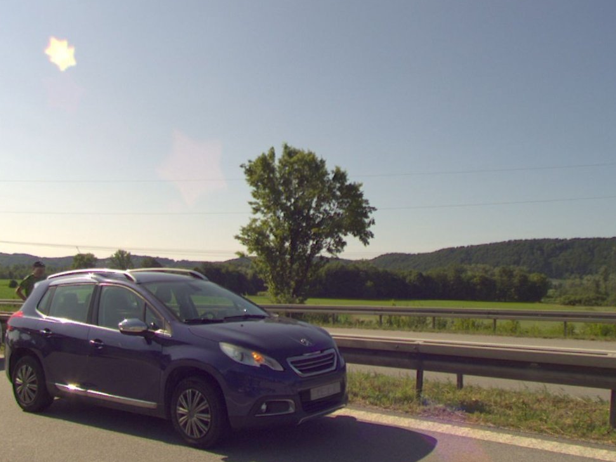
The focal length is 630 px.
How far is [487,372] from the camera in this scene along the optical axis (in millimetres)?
6586

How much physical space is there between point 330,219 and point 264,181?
12.6 feet

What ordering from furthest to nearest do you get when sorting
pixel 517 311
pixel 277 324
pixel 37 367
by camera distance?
1. pixel 517 311
2. pixel 37 367
3. pixel 277 324

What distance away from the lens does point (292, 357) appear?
5.31 meters

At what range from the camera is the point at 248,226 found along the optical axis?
2982 centimetres

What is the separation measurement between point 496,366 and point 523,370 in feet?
0.85

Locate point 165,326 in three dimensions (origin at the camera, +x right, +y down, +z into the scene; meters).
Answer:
(-1.25, 0.81, 5.39)

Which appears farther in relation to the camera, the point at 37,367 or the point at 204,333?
the point at 37,367

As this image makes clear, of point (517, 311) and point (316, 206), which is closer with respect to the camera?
point (517, 311)

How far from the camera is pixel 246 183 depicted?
32.6 m

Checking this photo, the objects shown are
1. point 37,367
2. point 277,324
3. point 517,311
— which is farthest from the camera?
point 517,311

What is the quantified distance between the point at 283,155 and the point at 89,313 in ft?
83.2

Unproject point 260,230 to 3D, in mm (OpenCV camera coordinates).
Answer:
(-2260, -27, 29746)

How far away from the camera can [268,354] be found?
206 inches

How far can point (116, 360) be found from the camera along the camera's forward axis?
19.0 ft

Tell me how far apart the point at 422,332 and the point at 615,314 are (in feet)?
18.3

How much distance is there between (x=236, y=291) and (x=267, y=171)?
2338 centimetres

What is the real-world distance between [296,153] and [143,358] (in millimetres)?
26936

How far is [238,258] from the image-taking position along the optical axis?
3103cm

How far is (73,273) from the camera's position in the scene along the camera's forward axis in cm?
686

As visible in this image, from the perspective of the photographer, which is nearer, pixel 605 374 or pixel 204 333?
pixel 204 333

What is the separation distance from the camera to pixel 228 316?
583cm

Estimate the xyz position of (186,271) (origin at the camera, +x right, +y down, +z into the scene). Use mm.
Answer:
(-1394, 442, 7093)
